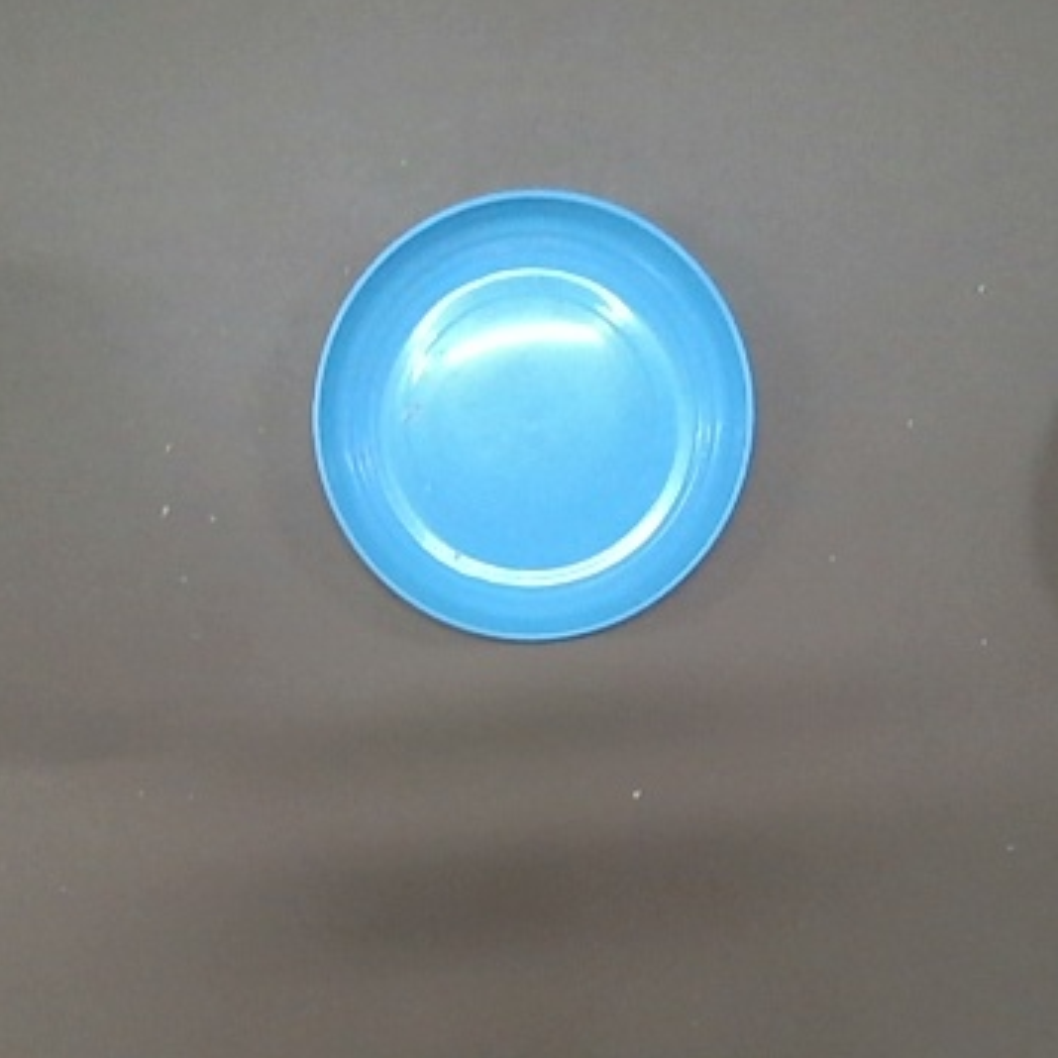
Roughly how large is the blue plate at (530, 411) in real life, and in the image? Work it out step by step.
True span ≈ 19.8 cm
Edge pixels: (376, 572), (689, 259)
Span in pixels = √((689 − 376)² + (572 − 259)²) = 443 px
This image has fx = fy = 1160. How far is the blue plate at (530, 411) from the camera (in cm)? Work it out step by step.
Distance from the camera = focal length × true span / span in pixels = 1160 × 19.8 / 443 = 51.8 cm
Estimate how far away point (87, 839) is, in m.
0.593
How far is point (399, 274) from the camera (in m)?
0.514
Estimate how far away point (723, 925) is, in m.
0.594
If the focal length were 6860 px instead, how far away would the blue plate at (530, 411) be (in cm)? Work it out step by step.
Distance from the camera = focal length × true span / span in pixels = 6860 × 19.8 / 443 = 306.6 cm
